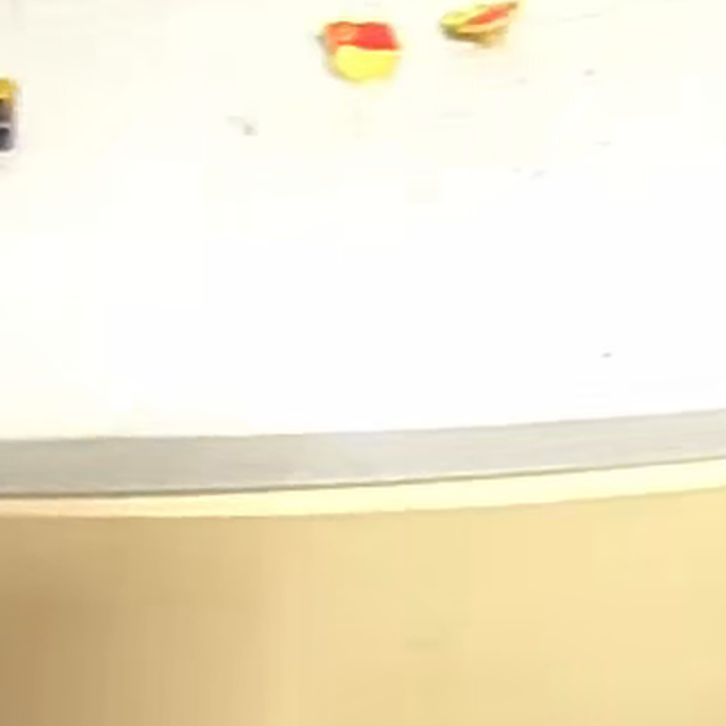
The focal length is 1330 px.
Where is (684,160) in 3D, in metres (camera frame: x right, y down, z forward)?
(0.091, -0.057, 0.383)

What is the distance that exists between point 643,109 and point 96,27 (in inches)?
6.41

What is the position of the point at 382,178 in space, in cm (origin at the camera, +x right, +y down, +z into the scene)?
(0.5, -5.1, 37.5)

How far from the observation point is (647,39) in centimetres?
40.6

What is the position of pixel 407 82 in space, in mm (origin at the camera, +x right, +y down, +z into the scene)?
(13, -81, 392)

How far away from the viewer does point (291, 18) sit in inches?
16.00

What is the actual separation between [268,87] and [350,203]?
1.75 inches

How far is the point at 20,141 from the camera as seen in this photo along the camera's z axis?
363mm

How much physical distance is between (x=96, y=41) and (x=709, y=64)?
0.181 meters

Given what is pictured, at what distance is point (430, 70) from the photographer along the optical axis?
0.395 m

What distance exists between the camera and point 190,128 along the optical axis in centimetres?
37.1

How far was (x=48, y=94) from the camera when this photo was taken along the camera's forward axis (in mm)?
375

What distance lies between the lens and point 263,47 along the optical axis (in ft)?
1.301

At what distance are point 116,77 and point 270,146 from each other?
0.165 feet

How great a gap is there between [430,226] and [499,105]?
0.152ft

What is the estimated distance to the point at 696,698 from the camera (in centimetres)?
53.7

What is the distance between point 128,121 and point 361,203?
6.8 cm

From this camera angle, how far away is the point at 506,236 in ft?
1.220
